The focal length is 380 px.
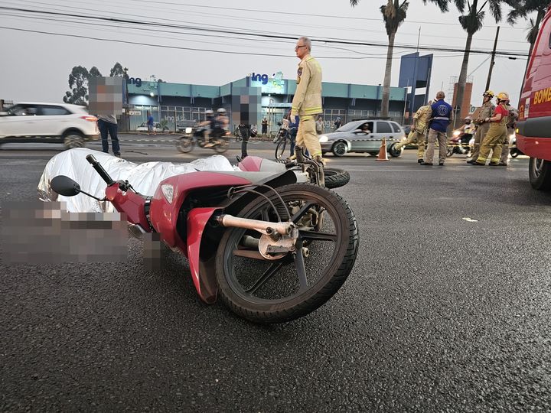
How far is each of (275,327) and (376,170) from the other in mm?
7197

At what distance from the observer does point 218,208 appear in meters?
1.89

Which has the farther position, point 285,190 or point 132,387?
point 285,190

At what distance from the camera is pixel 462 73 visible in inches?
1087

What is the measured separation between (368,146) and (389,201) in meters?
9.85

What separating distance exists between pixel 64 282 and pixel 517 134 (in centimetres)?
638

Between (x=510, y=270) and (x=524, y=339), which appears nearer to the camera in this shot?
(x=524, y=339)

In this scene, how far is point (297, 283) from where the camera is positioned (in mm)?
2266

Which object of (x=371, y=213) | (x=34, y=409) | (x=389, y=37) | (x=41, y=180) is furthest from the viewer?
(x=389, y=37)

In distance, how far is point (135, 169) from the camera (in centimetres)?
315

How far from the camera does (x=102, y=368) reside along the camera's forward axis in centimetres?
145

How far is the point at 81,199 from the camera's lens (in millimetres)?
3174

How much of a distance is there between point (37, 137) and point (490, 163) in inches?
516

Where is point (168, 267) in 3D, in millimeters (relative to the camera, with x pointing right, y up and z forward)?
(-693, -395, 2445)

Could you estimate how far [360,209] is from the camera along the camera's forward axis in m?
4.43

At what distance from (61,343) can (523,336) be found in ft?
6.79

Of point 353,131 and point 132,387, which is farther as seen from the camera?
point 353,131

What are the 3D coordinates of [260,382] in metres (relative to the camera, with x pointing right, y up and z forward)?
(-0.05, -0.65, 1.39)

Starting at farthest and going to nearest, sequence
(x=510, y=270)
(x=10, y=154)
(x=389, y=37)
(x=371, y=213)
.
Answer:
1. (x=389, y=37)
2. (x=10, y=154)
3. (x=371, y=213)
4. (x=510, y=270)

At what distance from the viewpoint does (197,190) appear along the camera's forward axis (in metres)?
1.92

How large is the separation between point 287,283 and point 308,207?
25.0 inches

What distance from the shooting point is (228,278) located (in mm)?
1805

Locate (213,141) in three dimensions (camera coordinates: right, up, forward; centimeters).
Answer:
(-217, 228, 1313)
